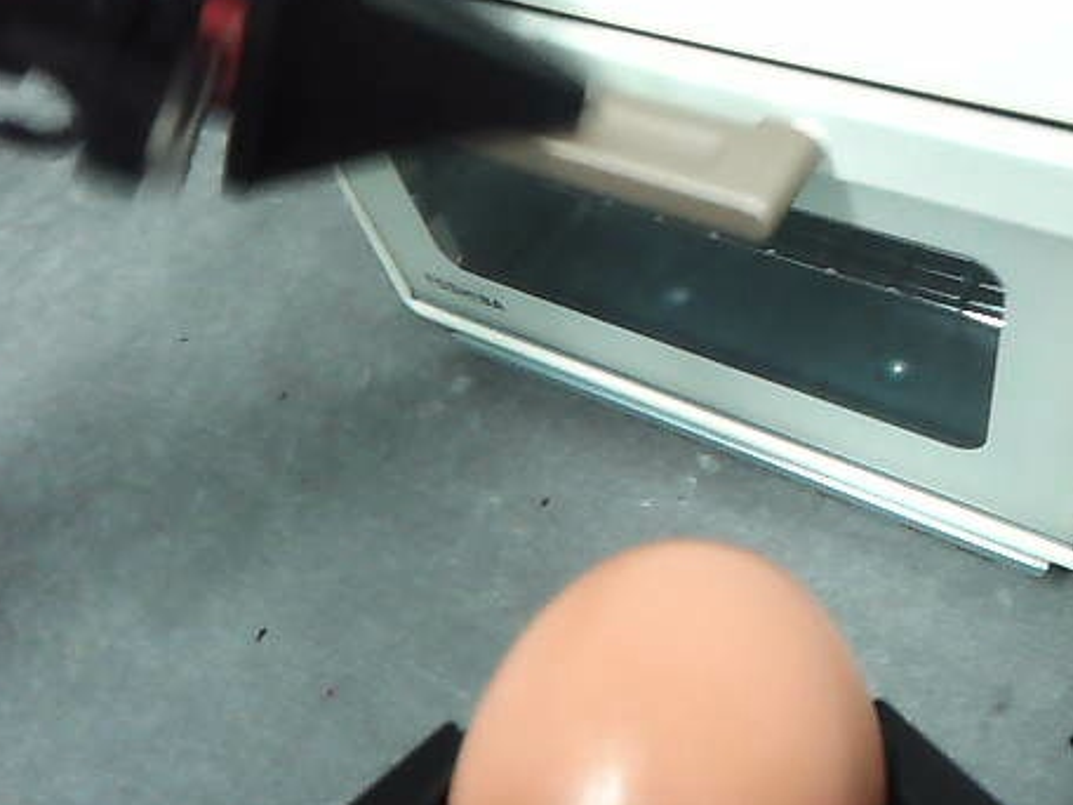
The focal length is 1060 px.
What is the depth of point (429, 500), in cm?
44.4
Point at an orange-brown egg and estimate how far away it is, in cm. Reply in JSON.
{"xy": [664, 787], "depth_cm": 8.5}
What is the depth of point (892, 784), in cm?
10.1
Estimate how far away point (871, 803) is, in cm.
9.5
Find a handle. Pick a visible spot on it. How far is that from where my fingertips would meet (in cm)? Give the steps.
Where the fingertips would meet: pixel (667, 745), depth ≈ 12.3 cm
Handle: pixel (690, 165), depth ≈ 24.9 cm
Ahead = object depth − fingertip depth = 24.9 − 12.3 = 12.6 cm
Right of the fingertips ≈ 0.7 cm
Down from the fingertips ≈ -10.6 cm
Total distance = √(ahead² + right² + down²) = √(12.6² + 0.7² + (-10.6)²) = 16.5 cm
